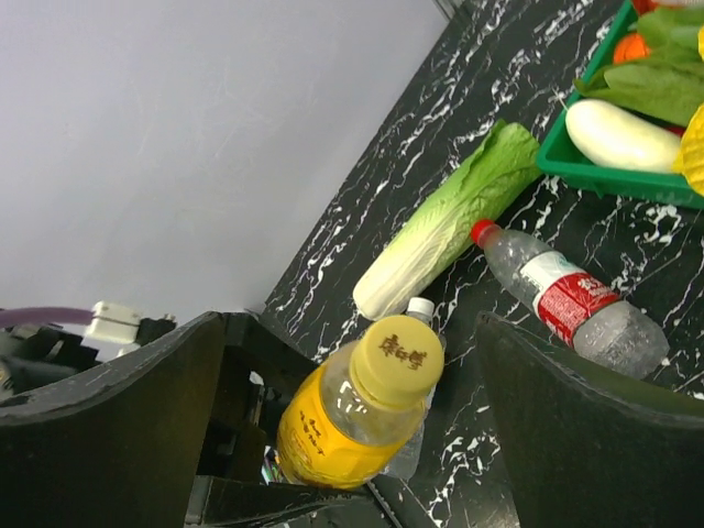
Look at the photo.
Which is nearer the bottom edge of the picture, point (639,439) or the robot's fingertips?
Point (639,439)
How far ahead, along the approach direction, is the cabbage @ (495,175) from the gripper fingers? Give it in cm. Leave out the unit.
31.8
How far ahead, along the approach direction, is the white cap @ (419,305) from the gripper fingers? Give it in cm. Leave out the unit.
21.4
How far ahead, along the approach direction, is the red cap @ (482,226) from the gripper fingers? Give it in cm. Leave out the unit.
27.7
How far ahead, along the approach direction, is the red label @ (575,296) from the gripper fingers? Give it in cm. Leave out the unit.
14.0
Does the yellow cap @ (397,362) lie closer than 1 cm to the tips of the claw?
No
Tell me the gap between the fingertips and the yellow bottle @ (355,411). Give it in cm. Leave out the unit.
4.3
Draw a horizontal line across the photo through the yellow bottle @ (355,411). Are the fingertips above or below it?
Above
